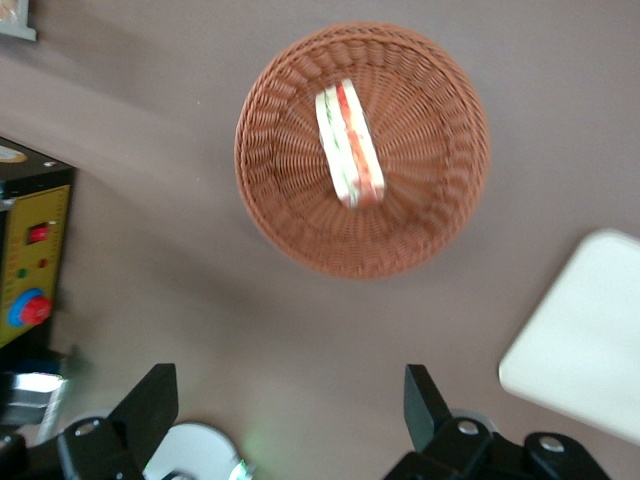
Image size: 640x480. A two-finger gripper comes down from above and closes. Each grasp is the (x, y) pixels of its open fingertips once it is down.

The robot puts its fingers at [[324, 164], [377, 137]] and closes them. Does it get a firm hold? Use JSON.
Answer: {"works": true}

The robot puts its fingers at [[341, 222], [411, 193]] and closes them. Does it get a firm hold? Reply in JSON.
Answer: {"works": false, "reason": "slips"}

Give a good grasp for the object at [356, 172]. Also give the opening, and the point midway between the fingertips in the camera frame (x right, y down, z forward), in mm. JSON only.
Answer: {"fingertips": [[317, 158], [380, 131]], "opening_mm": 73, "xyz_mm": [28, -108, 420]}

